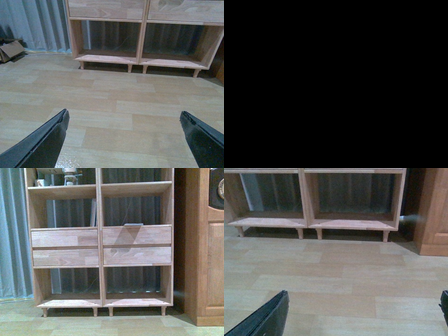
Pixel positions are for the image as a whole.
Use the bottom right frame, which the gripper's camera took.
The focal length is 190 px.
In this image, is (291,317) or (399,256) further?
(399,256)

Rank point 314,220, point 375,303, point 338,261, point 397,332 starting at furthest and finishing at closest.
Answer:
point 314,220 > point 338,261 > point 375,303 > point 397,332

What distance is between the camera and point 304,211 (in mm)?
1307

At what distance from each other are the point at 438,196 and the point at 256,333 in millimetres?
1123

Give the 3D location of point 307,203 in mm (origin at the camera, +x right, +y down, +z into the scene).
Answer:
(-185, -323, 1268)

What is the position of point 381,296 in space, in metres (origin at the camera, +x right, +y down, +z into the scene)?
(0.203, 0.200, 0.823)

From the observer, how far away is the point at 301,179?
1.16 meters

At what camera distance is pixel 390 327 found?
68.6cm

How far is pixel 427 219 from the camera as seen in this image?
1.04 metres

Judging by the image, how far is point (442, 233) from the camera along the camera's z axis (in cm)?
107.4

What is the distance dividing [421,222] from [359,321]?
754mm

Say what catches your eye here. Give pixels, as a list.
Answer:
- shelf (299, 178)

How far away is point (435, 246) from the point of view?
1111 mm

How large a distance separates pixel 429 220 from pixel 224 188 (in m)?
1.34

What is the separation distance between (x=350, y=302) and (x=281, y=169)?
34.65 inches

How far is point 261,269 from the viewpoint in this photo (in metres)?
1.03

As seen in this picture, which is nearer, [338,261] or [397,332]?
[397,332]

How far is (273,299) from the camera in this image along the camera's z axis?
0.09m
